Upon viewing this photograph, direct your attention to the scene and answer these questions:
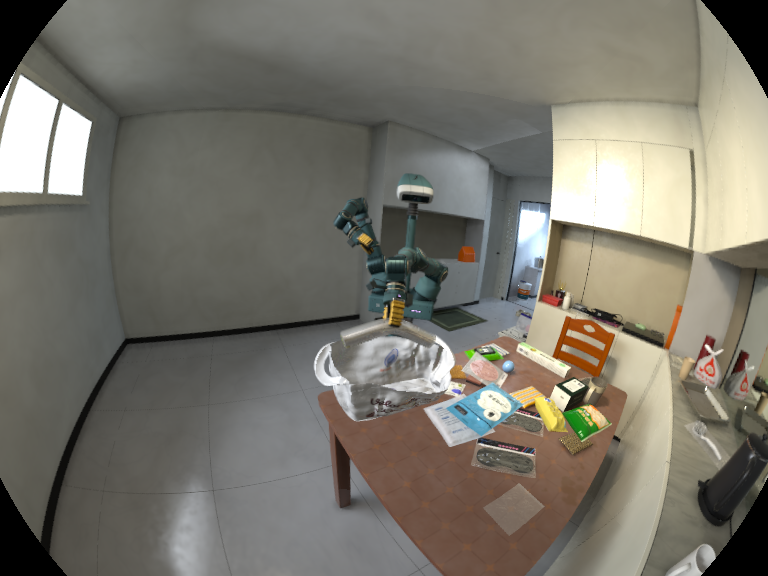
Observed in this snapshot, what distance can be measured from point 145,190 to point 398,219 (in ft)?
10.51

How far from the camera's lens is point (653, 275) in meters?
1.21

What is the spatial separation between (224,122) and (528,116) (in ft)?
10.22

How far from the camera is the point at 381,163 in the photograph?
2.80 metres

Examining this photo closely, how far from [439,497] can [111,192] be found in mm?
3528

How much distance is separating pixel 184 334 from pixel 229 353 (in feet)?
2.38

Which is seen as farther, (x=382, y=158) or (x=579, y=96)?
(x=382, y=158)

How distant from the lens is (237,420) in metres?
1.47

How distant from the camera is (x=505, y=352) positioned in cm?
118.4

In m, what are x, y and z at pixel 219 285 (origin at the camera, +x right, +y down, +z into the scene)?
(-1.834, -0.028, 2.476)

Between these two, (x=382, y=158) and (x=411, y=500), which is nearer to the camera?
(x=411, y=500)

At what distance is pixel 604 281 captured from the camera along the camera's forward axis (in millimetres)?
1612

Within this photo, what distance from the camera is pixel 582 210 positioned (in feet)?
4.89

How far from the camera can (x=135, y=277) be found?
1885 millimetres

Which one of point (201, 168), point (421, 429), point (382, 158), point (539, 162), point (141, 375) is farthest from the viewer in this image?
point (539, 162)

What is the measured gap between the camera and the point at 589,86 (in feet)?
3.28

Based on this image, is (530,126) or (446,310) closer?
(530,126)

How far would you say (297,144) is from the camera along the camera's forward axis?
2506mm

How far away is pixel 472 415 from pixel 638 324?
1.75 m

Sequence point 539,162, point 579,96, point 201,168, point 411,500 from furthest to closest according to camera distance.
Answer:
point 539,162, point 201,168, point 579,96, point 411,500

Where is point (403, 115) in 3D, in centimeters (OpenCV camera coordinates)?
(21.6, -191.1, 241.4)

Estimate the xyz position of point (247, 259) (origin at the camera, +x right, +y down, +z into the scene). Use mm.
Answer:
(-1518, -317, 2585)

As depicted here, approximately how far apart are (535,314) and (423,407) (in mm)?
1634
